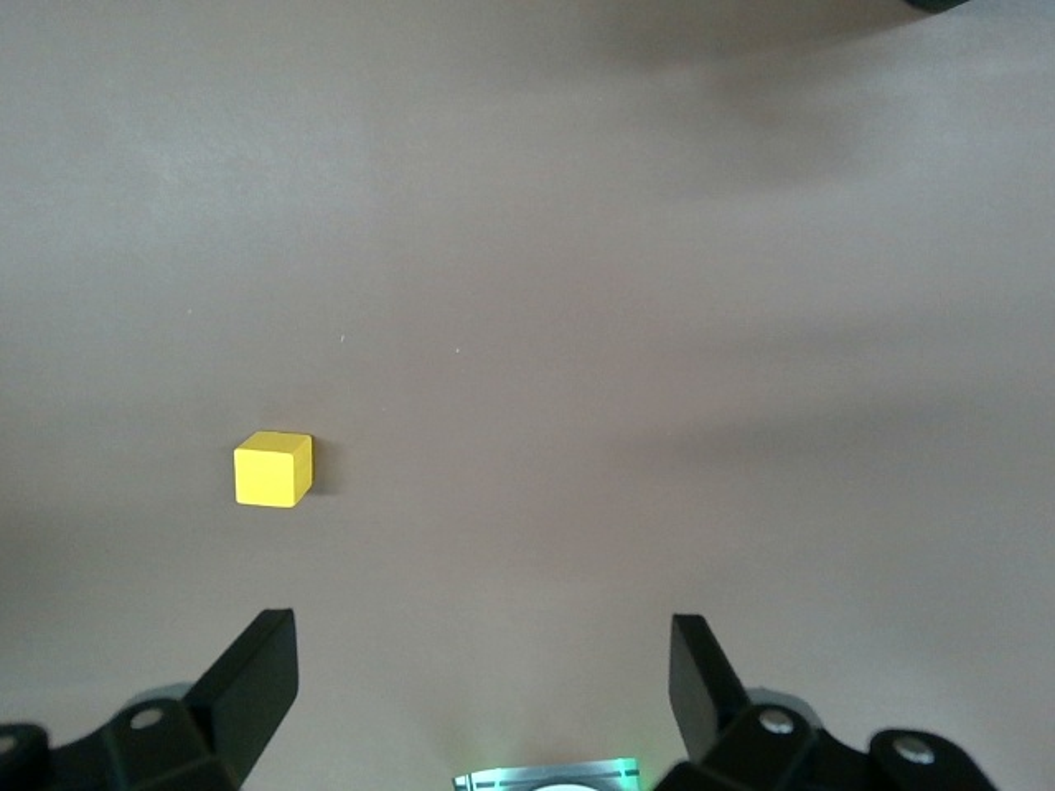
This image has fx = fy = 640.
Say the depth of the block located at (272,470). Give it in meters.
0.523 meters
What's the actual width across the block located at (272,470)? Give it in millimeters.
64 millimeters
